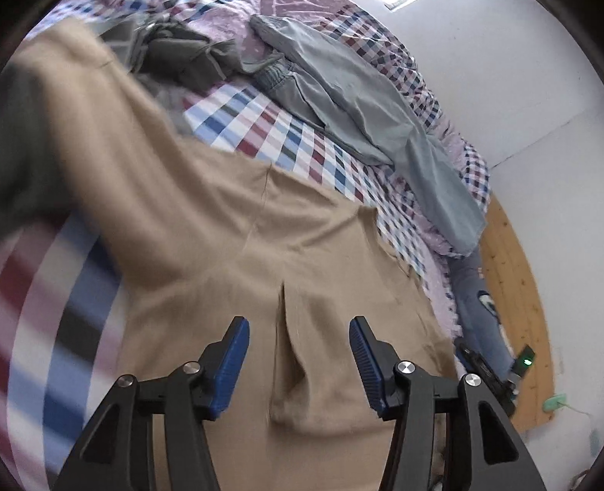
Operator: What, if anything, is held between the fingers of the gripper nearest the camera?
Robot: Nothing.
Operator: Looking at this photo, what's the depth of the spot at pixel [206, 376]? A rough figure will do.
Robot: About 68 mm.
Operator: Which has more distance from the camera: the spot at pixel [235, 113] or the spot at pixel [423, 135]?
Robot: The spot at pixel [423, 135].
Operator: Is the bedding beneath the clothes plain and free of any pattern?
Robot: No, the bedding has a checked pattern.
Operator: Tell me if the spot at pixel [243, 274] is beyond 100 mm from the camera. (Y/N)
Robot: Y.
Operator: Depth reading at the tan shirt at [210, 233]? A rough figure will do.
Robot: About 143 mm.
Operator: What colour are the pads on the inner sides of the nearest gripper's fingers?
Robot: The pads are blue.
